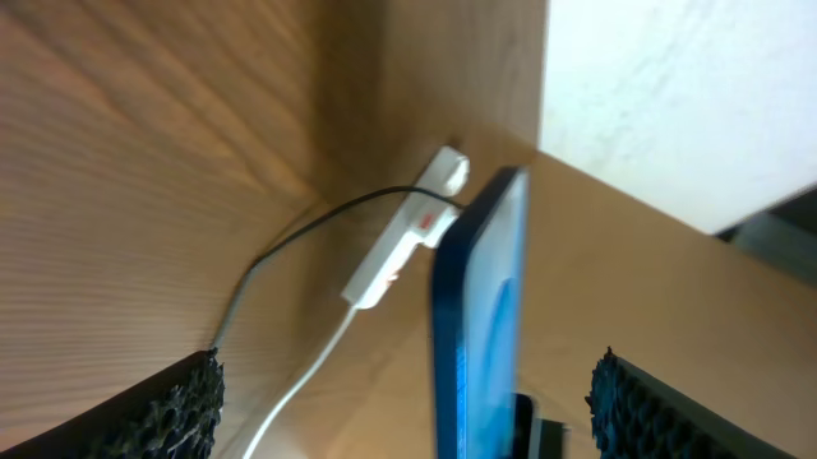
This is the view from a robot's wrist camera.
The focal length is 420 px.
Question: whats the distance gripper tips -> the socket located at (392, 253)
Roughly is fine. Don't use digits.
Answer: thirty-six centimetres

